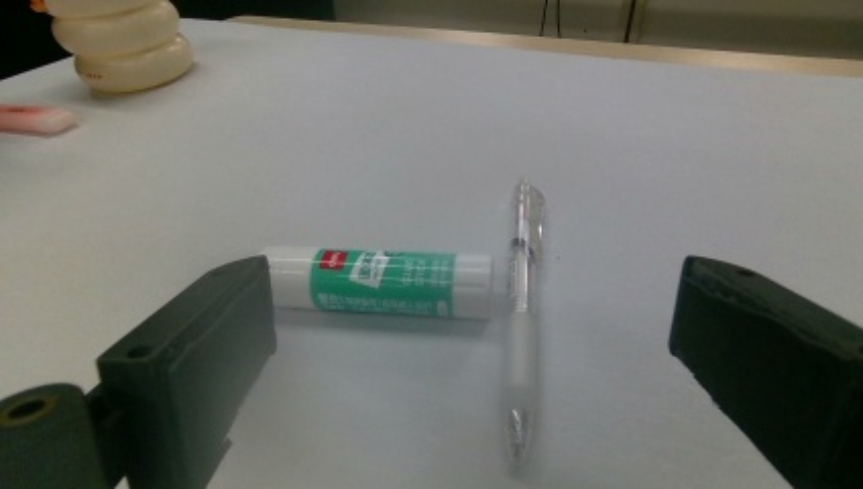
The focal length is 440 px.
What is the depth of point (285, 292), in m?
0.181
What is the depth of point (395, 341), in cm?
17.4
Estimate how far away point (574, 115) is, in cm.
29.9
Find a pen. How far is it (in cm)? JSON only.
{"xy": [524, 314], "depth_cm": 17.6}
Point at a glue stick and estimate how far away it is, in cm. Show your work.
Location: (377, 280)
Edge pixels: (375, 312), (378, 251)
Size in the image = sqrt((378 - 375)^2 + (312 - 251)^2) = 61 px
Physical size: about 2.4 cm
Depth = focal length * physical size / size in the image = 440 * 2.4 / 61 = 17.3 cm
